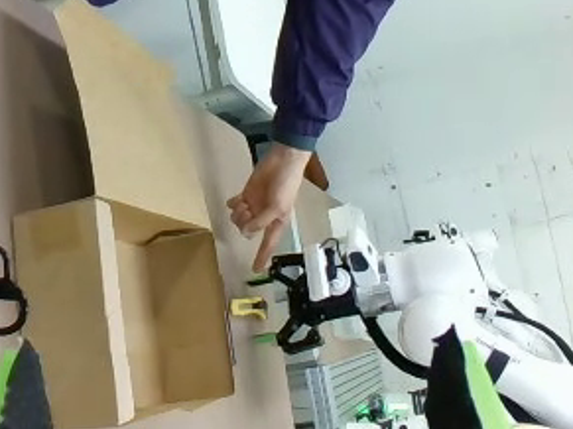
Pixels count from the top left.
The distance from the camera to point (382, 97) comes out to 3.56 meters.
Point (262, 54) is farther from the camera than point (386, 268) by 0.54 meters.
distance from point (396, 97) to point (386, 268) is roughly 2.67 meters
From the viewpoint of this photo, point (396, 97) is 3.54 meters away.
Point (487, 174) appears at a camera distance of 3.44 meters.
Relative to the camera, point (56, 361) sits at a depth of 0.54 meters.
The distance separating point (382, 97) and point (56, 361) is roughly 3.17 meters.
The depth at point (319, 30) is 0.86 meters.
